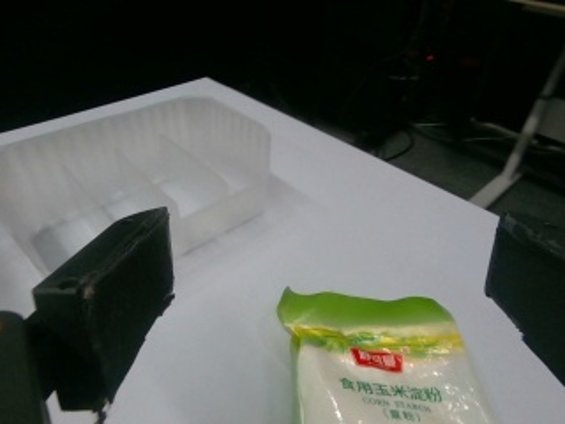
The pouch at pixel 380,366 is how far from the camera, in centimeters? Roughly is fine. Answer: 27 centimeters.
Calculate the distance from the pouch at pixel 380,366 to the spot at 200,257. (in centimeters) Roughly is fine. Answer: 19 centimeters.
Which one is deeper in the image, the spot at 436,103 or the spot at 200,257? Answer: The spot at 436,103.
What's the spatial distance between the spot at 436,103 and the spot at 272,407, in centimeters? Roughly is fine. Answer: 216 centimeters.
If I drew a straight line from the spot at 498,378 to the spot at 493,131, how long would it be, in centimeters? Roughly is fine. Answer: 206 centimeters.
